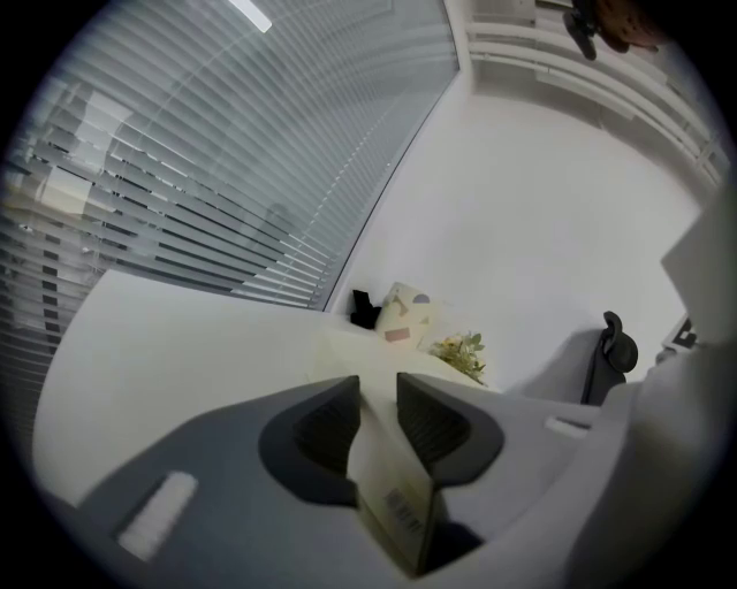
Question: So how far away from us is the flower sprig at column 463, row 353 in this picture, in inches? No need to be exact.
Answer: The flower sprig at column 463, row 353 sits about 18 in away.

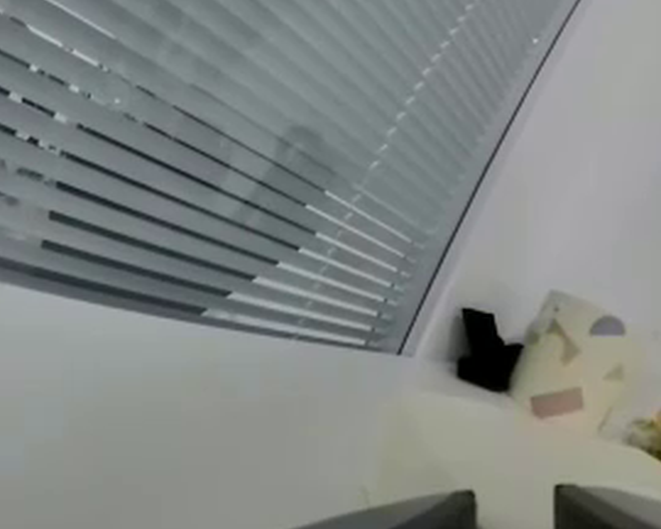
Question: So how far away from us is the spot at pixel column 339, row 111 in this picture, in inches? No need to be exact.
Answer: The spot at pixel column 339, row 111 sits about 16 in away.

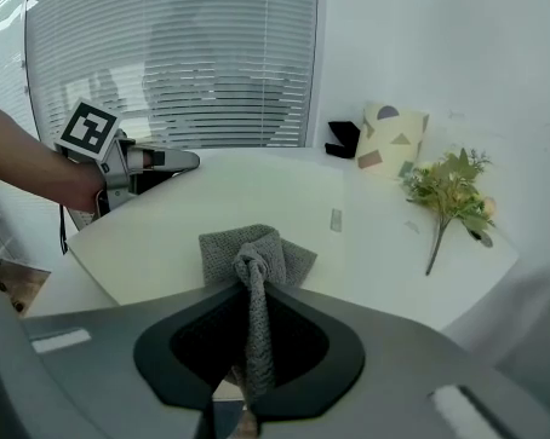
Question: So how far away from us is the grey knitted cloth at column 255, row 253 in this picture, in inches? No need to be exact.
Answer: The grey knitted cloth at column 255, row 253 sits about 5 in away.

